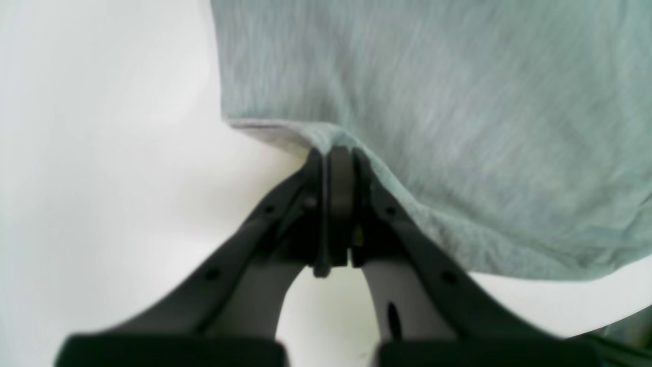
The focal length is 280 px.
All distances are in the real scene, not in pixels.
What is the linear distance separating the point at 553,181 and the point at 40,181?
0.341 metres

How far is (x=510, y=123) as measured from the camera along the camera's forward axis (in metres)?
0.188

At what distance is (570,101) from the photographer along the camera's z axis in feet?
0.625

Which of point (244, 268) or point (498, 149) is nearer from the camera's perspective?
point (244, 268)

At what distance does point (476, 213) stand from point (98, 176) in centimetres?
24.9

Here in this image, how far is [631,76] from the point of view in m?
0.192

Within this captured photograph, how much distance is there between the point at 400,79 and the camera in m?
0.182

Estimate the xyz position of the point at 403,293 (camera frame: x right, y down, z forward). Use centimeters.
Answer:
(1.9, 2.8, 7.2)

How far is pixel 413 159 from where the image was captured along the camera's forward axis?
181 mm

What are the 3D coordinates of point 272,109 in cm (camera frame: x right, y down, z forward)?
(-3.8, -4.9, 17.6)

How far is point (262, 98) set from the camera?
176mm

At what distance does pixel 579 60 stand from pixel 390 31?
137 mm

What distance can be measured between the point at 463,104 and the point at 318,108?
0.321 feet

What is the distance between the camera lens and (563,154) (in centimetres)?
18.9

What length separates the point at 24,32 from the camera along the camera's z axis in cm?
18.5

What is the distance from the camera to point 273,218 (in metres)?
0.084

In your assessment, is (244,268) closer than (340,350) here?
Yes

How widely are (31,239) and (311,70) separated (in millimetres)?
208

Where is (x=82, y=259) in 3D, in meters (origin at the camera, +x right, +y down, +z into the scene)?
(-0.157, 0.046, 0.172)

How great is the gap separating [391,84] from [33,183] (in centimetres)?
24.1
